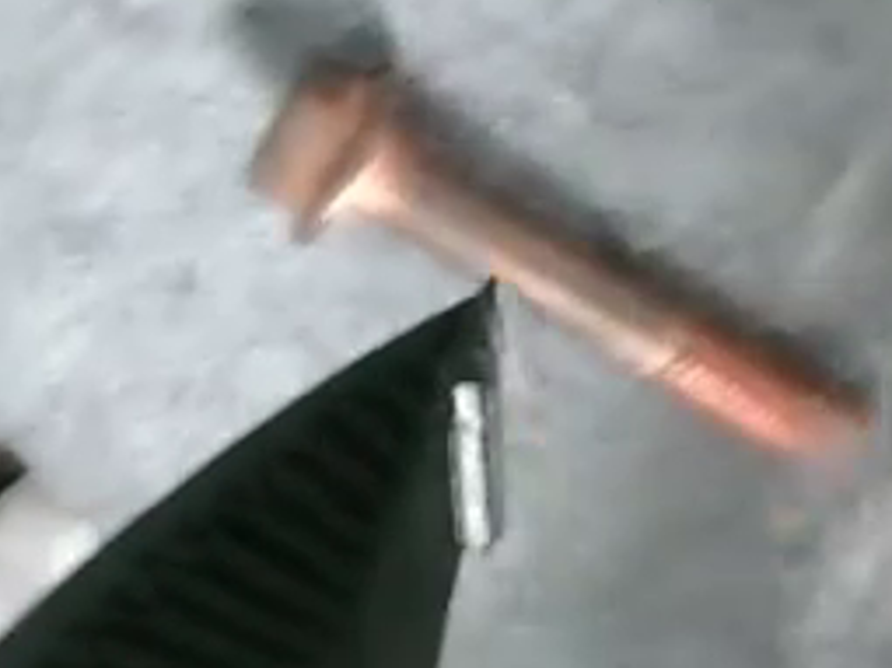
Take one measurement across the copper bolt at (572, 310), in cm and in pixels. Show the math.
Actual span ≈ 6.2 cm
Edge pixels: (282, 113), (771, 445)
Span in pixels = √((771 − 282)² + (445 − 113)²) = 591 px
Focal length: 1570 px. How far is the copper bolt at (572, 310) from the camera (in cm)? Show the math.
Distance from the camera = focal length × actual span / span in pixels = 1570 × 6.2 / 591 = 16.5 cm
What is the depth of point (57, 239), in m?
0.183
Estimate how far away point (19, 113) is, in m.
0.172
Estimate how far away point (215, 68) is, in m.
0.161
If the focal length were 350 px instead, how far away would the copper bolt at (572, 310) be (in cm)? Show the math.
Distance from the camera = focal length × actual span / span in pixels = 350 × 6.2 / 591 = 3.7 cm
